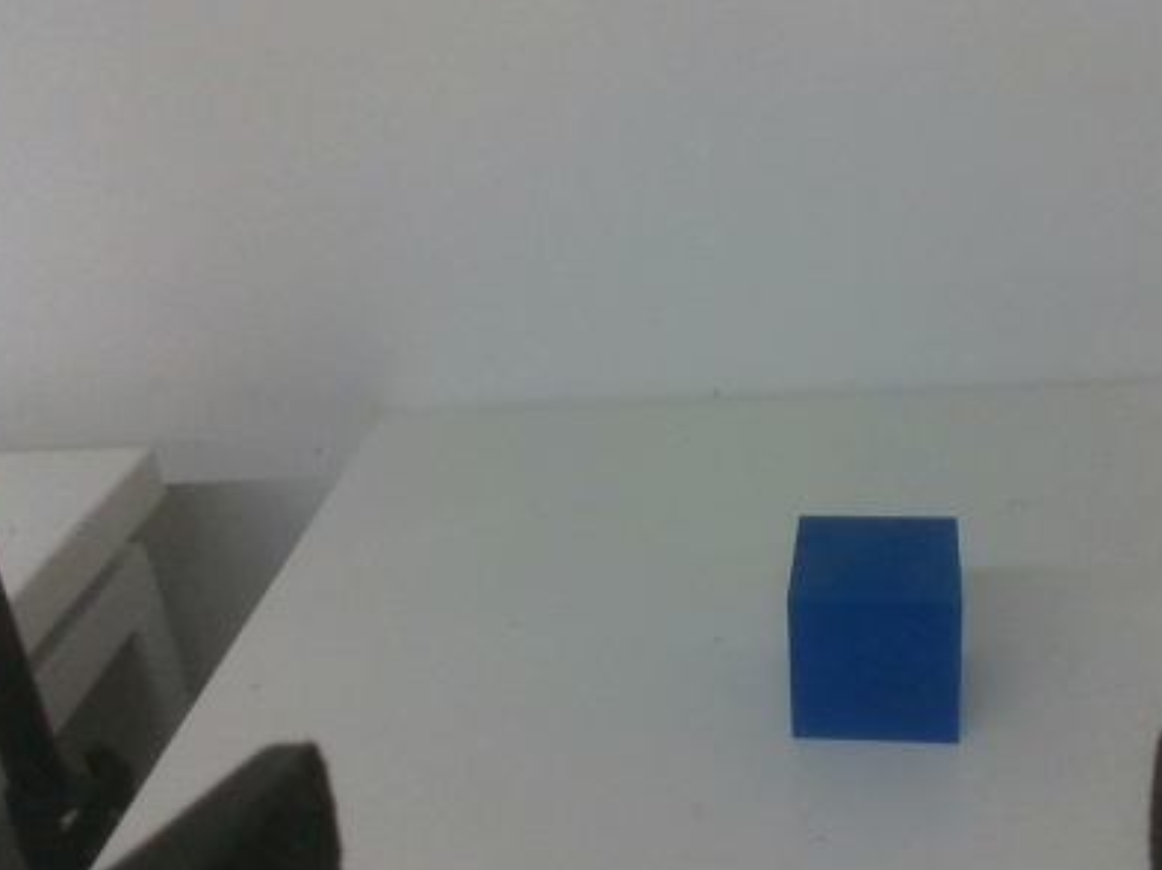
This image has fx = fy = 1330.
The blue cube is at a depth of 390 millimetres.
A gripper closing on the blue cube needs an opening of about 50 millimetres.
